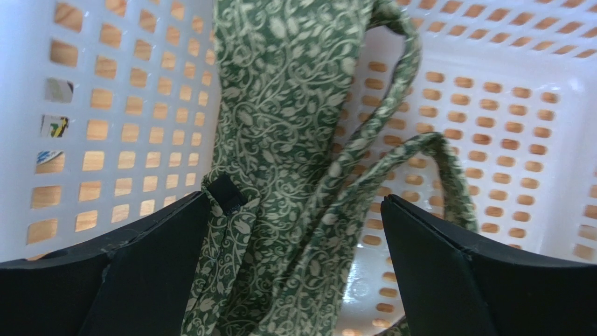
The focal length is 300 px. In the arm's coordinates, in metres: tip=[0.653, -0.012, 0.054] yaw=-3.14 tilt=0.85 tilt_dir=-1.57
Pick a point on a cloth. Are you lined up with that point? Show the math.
Cloth: at (278, 248)
Where the gripper would land if lowered vertically: (293, 201)
Error right in the image ≈ -0.007 m
Error up in the image ≈ -0.023 m
Image right, in the arm's axes = (cos(yaw), sin(yaw)) = (cos(-3.14), sin(-3.14)) = (-1.000, -0.002)
Image up, in the arm's axes = (-sin(yaw), cos(yaw)) = (0.002, -1.000)
Move = error right × image right + error up × image up = -0.007 × (-1.000, -0.002) + (-0.023) × (0.002, -1.000) = (0.007, 0.023) m
New position = tip + move = (0.653, -0.012) + (0.007, 0.023) = (0.660, 0.011) m
Distance to move = √(0.007² + 0.023²) = 0.024 m
Lined up (within 0.02 m)? 0.024 ≥ 0.02, so no
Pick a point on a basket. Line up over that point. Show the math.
Basket: at (504, 84)
Where the gripper would land if lowered vertically: (293, 201)
Error right in the image ≈ 0.117 m
Error up in the image ≈ 0.061 m
Image right, in the arm's axes = (cos(yaw), sin(yaw)) = (cos(-3.14), sin(-3.14)) = (-1.000, -0.002)
Image up, in the arm's axes = (-sin(yaw), cos(yaw)) = (0.002, -1.000)
Move = error right × image right + error up × image up = 0.117 × (-1.000, -0.002) + 0.061 × (0.002, -1.000) = (-0.117, -0.061) m
New position = tip + move = (0.653, -0.012) + (-0.117, -0.061) = (0.536, -0.073) m
Distance to move = √((-0.117)² + (-0.061)²) = 0.132 m
Lined up already (within 0.02 m)? 0.132 ≥ 0.02, so no
